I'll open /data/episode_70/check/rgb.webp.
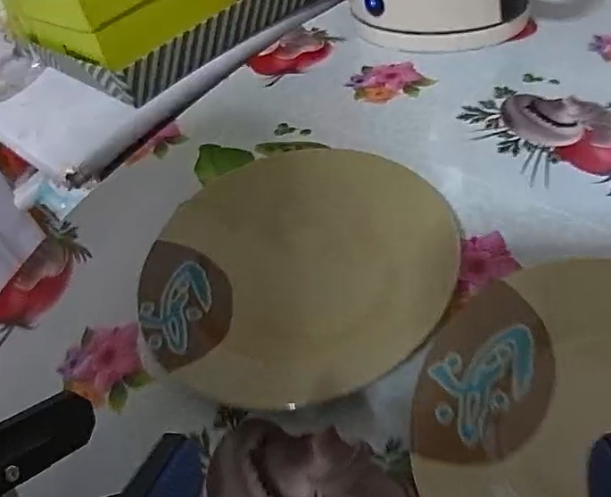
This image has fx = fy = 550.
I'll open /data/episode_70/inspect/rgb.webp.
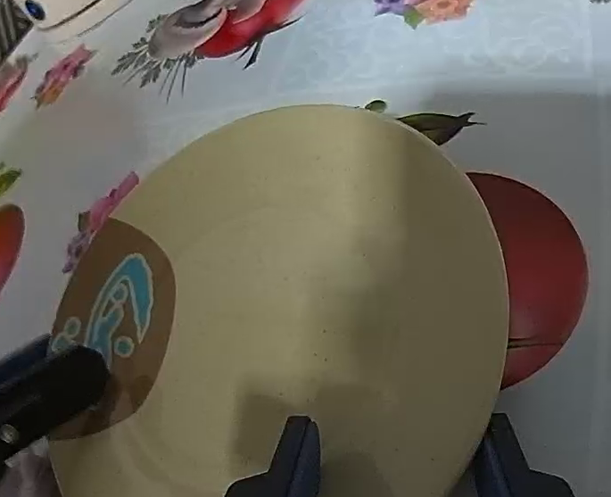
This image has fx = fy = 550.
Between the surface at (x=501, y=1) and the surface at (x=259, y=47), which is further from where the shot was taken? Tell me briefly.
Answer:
The surface at (x=259, y=47).
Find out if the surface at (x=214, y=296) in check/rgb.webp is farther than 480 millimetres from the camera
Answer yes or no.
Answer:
no
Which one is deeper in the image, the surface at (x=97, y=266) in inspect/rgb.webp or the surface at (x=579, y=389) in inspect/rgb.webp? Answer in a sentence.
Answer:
It's the surface at (x=97, y=266) in inspect/rgb.webp.
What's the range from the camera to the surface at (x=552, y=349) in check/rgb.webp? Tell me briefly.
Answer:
Roughly 194 millimetres.
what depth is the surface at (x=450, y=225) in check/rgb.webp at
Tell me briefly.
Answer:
Roughly 236 millimetres from the viewpoint.
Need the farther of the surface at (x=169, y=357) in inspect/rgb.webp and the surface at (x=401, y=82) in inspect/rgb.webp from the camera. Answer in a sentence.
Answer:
My answer is the surface at (x=401, y=82) in inspect/rgb.webp.
